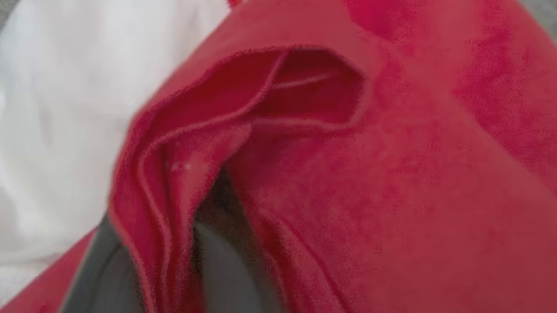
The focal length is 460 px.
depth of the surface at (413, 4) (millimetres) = 96
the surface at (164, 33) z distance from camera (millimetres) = 100
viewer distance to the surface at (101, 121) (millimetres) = 100
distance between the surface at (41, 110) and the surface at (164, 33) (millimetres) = 35
